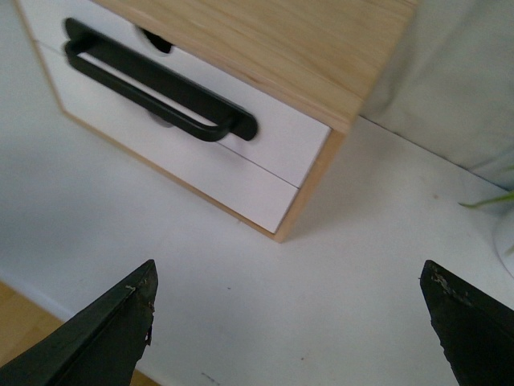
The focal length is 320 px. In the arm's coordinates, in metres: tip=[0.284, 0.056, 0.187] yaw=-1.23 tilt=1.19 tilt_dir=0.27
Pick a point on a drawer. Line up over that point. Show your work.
Drawer: at (281, 141)
Where the gripper would land: (212, 383)
Error right in the image ≈ 0.027 m
Error up in the image ≈ 0.155 m
Image right, in the arm's axes = (cos(yaw), sin(yaw)) = (cos(-1.23), sin(-1.23)) = (0.334, -0.942)
Image up, in the arm's axes = (-sin(yaw), cos(yaw)) = (0.942, 0.334)
Move = error right · image right + error up · image up = 0.027 · (0.334, -0.942) + 0.155 · (0.942, 0.334) = (0.155, 0.026) m
New position = tip + move = (0.284, 0.056) + (0.155, 0.026) = (0.439, 0.082) m
Length of the move = √(0.155² + 0.026²) = 0.157 m
Lined up before moving (within 0.02 m)? 0.157 ≥ 0.02, so no
